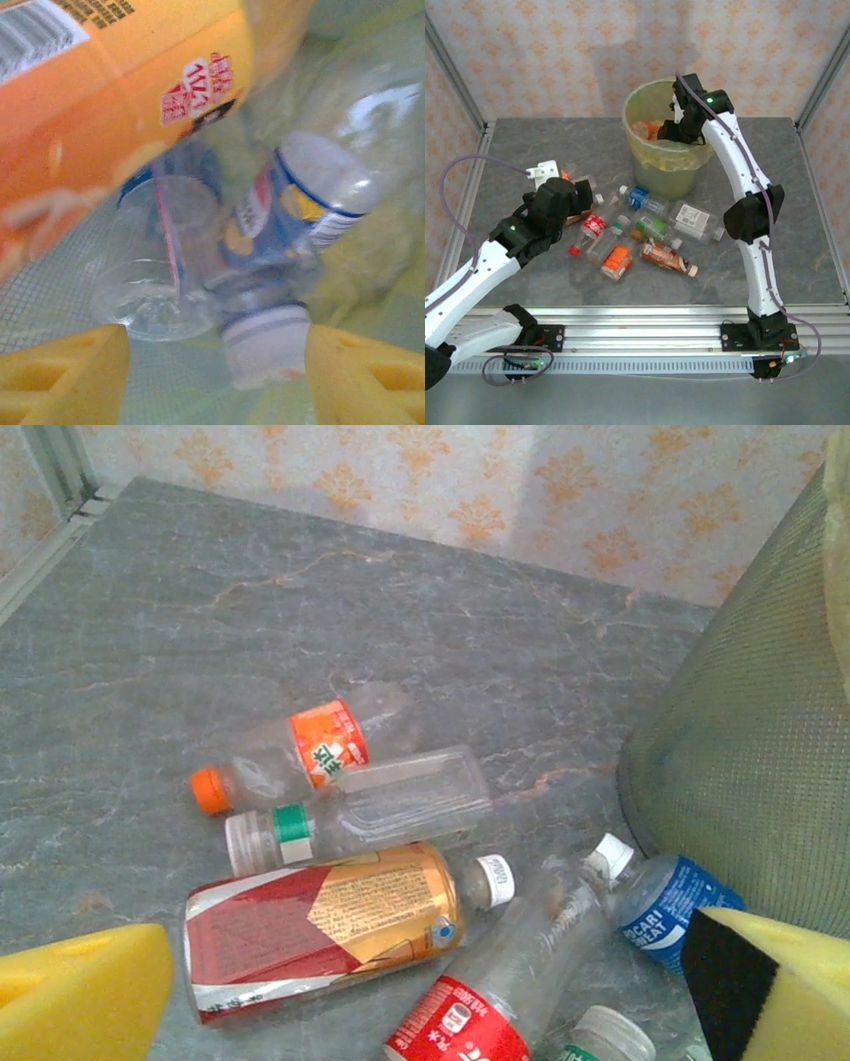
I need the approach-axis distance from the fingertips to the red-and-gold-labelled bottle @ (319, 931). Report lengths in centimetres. 12 cm
